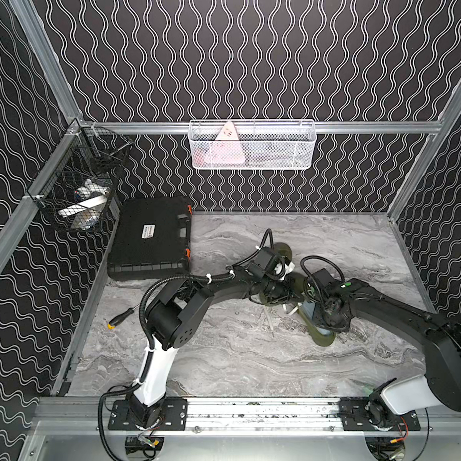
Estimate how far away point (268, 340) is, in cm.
89.0
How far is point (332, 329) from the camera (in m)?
0.795
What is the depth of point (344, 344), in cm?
88.3
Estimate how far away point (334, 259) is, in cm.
109.6
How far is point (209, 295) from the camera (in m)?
0.544
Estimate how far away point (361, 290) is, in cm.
63.1
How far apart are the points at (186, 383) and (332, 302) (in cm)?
47.9
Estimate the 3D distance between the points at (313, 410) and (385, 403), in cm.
20.3
